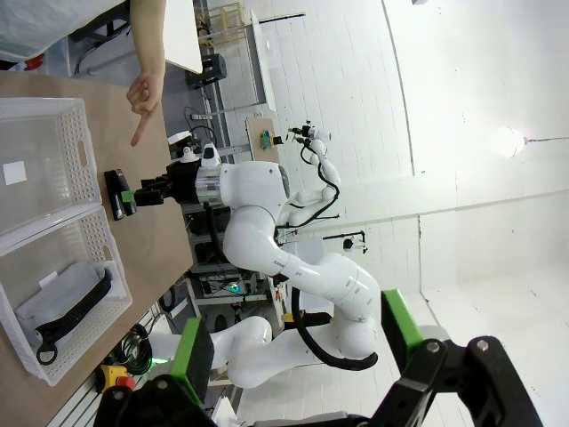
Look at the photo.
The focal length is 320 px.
Input: Check which of point (x=181, y=292) and point (x=425, y=92) is farther from the camera.
Output: point (x=425, y=92)
Input: Estimate how far point (x=425, y=92) lies from point (x=456, y=209) in the physical scene. Roughly is fine.
Output: roughly 1.7 m
Input: How far away from the viewer does point (x=303, y=17) sit? Roughly is fine.
Output: roughly 3.8 m
Input: Verify: point (x=456, y=209) has smaller depth from the camera than point (x=345, y=396). Reply YES or NO.
Output: NO
Input: Tell me the distance between the camera and point (x=331, y=48). Roughly is fine.
Output: roughly 3.8 m
Input: From where this photo was taken, how far away is point (x=310, y=56)? Roughly is fine.
Output: roughly 3.9 m
